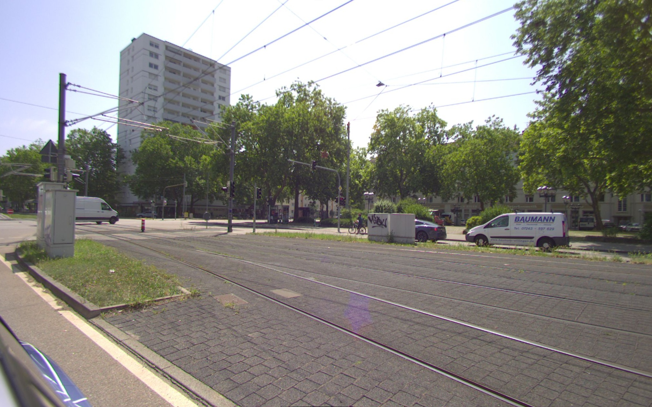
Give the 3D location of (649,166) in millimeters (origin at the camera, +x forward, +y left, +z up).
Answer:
(33305, -32335, 3485)

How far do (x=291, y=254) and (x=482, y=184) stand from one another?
156 feet

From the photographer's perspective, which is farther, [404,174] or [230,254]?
[404,174]

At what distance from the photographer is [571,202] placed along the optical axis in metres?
66.4

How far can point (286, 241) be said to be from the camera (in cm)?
1620

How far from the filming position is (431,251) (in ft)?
44.2

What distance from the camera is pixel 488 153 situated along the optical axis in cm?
5414

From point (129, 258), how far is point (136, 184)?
71.8 metres

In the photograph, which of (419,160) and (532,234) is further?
(419,160)

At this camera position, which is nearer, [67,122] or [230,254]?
[230,254]

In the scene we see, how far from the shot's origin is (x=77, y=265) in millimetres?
7574

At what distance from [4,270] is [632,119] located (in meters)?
28.6

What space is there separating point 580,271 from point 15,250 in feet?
55.2

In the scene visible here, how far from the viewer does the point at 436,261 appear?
1045 cm

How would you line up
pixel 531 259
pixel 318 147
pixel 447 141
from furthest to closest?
pixel 447 141
pixel 318 147
pixel 531 259

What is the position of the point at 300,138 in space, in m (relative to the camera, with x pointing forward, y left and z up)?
(45.31, 2.72, 8.37)

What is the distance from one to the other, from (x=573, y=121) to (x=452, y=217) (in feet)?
136

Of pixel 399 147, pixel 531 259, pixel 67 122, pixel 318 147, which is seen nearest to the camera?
pixel 531 259

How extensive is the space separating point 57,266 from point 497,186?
53.3 metres

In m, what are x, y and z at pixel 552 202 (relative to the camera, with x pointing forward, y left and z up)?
(68.55, -46.81, -0.07)

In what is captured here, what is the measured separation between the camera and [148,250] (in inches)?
453

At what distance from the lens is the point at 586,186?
58299 millimetres

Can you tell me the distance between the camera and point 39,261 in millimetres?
8149
